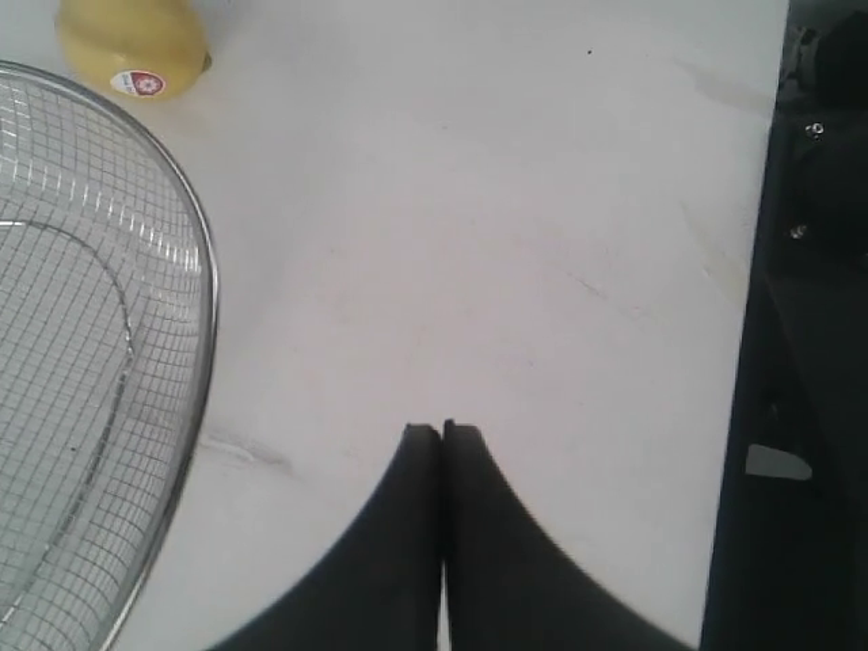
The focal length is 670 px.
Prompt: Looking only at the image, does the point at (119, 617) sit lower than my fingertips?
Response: Yes.

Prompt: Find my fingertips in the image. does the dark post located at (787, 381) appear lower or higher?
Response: In the image, the dark post located at (787, 381) appears higher than the fingertips.

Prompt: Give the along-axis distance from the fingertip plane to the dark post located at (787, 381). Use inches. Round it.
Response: Approximately 9 inches.

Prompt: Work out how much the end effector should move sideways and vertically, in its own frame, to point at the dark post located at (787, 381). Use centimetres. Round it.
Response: Move the gripper 19 centimetres to the right and 10 centimetres down.

